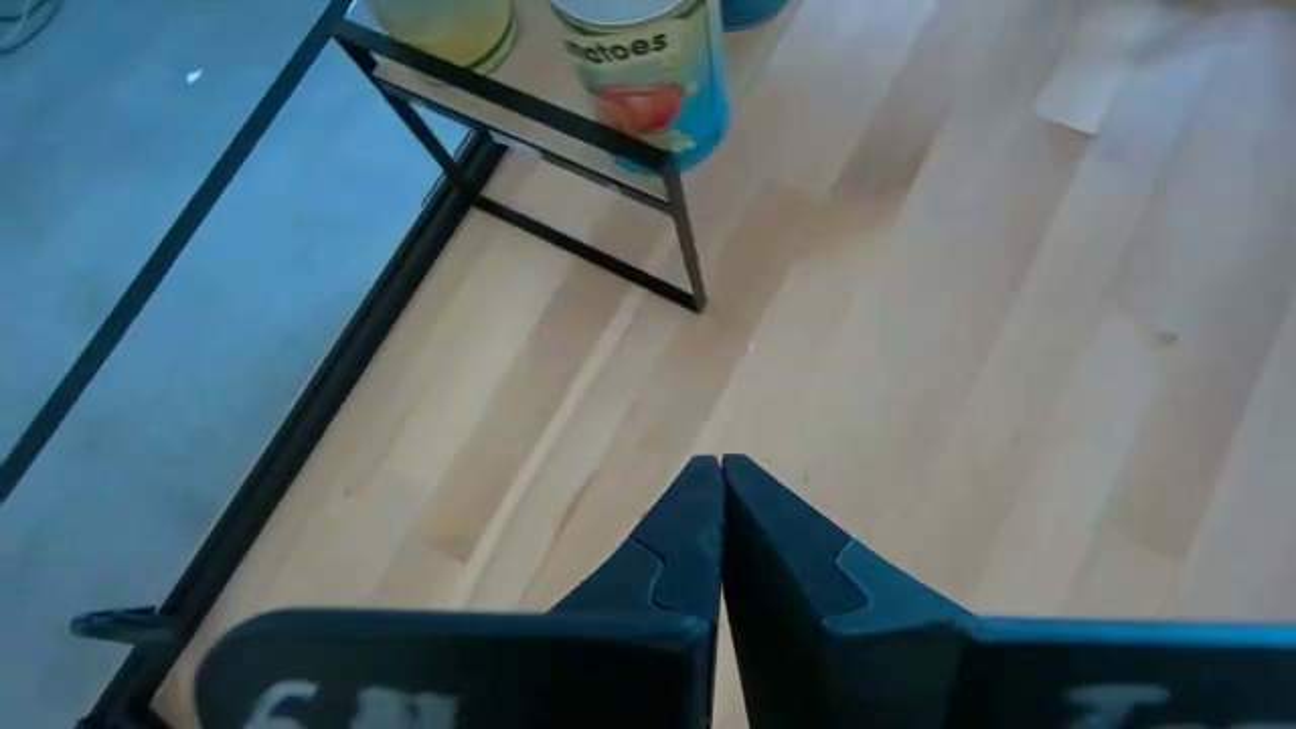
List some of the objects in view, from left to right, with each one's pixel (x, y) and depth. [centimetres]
black metal rack: [466, 150], 49.5 cm
tomato can: [653, 71], 25.5 cm

